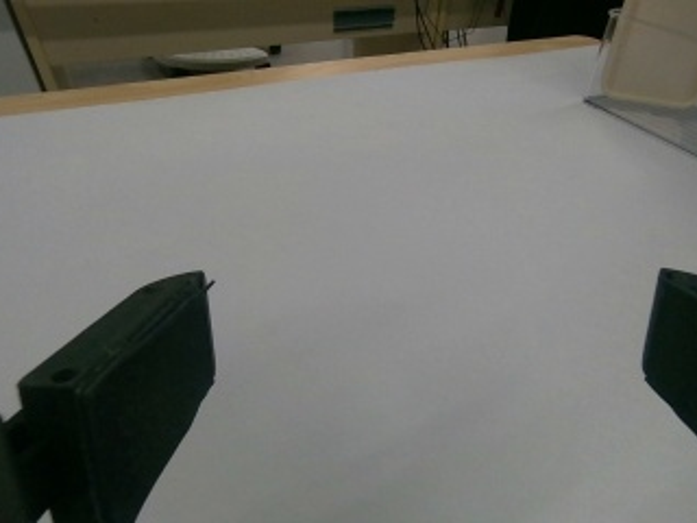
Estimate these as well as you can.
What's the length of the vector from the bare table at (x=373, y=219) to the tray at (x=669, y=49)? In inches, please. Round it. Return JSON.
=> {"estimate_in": 12}
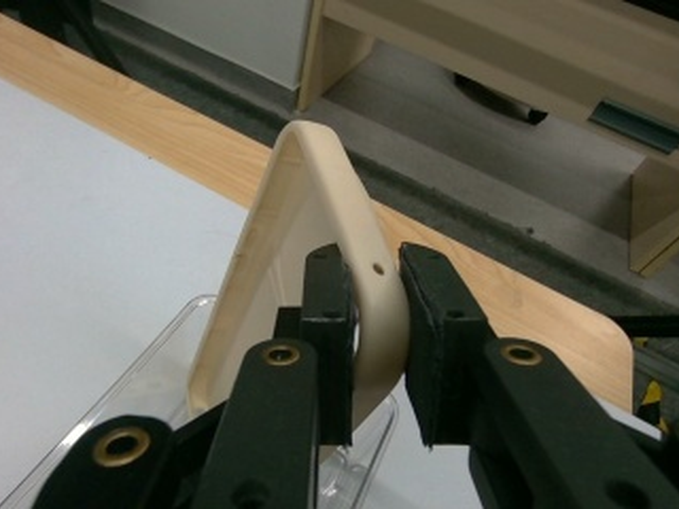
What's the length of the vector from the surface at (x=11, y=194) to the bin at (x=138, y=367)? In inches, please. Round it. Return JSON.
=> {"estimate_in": 8}
